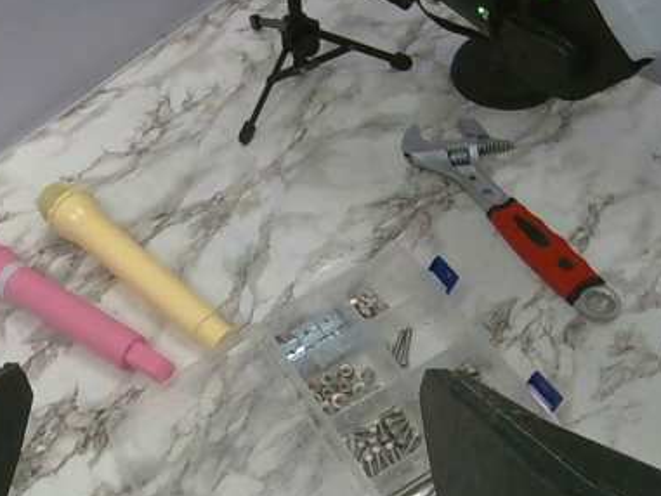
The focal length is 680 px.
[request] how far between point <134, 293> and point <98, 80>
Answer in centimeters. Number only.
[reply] 30.7
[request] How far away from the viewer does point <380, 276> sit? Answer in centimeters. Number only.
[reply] 56.8
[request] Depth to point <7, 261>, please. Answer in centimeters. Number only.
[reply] 55.8
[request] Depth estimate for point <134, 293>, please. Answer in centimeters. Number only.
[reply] 58.0
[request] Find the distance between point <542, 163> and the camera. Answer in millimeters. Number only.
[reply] 652
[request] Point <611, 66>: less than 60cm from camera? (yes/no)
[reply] Yes.
